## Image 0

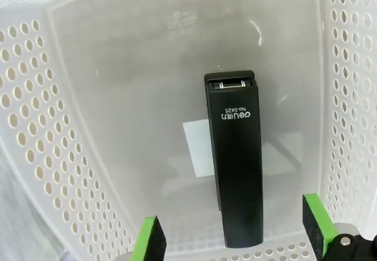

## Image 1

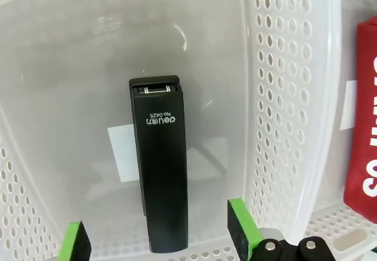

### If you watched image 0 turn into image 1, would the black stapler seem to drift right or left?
left

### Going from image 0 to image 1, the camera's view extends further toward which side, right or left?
right

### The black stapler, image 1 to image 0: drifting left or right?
right

